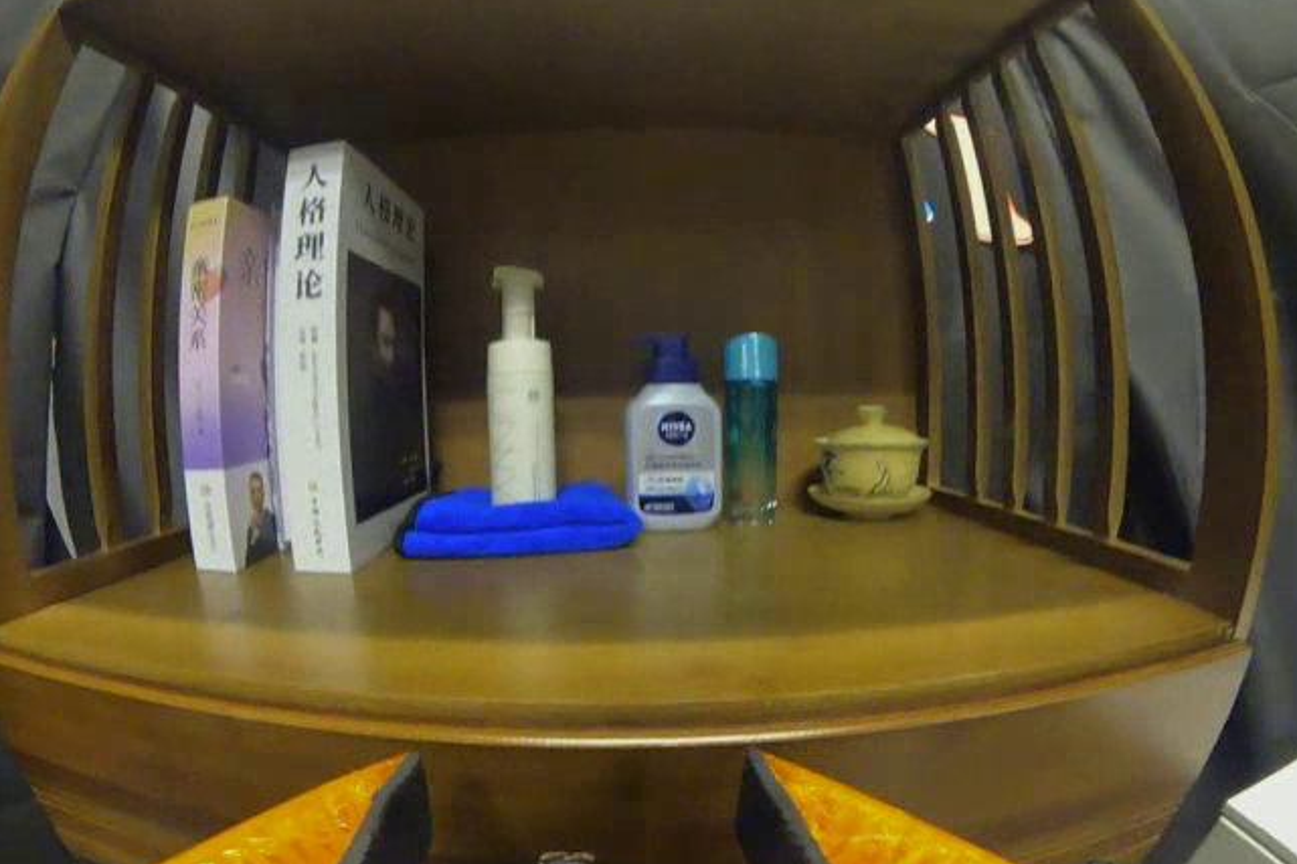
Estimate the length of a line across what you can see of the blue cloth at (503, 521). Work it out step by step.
True size ≈ 12.7 cm
Opposite edges: (410, 526), (636, 514)
Size in pixels = sqrt((636 - 410)^2 + (526 - 514)^2) = 226 px
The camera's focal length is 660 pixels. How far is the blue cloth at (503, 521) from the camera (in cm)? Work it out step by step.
Depth = focal length * true size / size in pixels = 660 * 12.7 / 226 = 37.1 cm
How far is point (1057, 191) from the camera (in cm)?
27.9
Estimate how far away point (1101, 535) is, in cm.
27.9
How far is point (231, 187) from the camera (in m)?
0.385
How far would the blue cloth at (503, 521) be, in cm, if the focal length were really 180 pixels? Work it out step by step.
Depth = focal length * true size / size in pixels = 180 * 12.7 / 226 = 10.1 cm
